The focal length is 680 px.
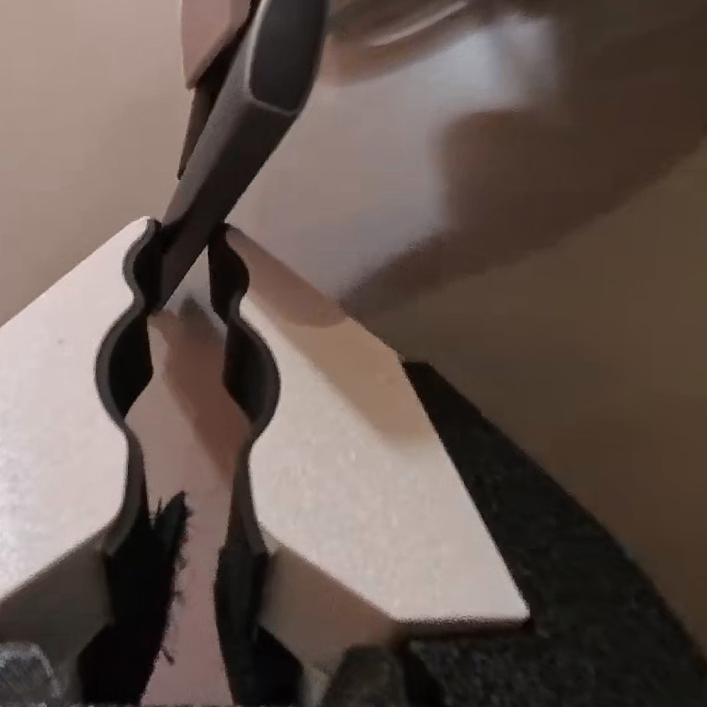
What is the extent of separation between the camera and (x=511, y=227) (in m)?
0.155

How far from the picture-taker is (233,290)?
11.8cm

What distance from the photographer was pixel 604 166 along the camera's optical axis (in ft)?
0.493

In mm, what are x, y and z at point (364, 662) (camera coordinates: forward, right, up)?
(64, 0, -27)

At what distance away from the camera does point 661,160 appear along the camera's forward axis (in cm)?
14.5

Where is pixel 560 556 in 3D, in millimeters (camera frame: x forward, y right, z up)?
(79, 19, -20)

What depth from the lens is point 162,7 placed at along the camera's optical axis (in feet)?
0.858

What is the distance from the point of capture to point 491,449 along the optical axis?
90mm

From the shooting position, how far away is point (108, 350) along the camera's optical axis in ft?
0.298

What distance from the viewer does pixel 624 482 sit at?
130mm

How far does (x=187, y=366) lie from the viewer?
0.186m
